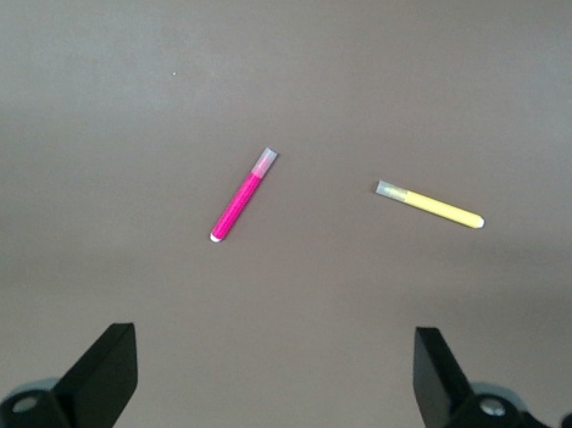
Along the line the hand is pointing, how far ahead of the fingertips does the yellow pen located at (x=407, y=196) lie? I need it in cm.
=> 40.2 centimeters.
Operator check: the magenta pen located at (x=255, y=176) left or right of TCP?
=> Left.
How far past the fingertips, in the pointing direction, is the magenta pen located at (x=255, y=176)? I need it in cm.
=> 41.1 centimeters.
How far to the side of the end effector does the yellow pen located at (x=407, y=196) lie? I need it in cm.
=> Right: 13.0 centimeters.
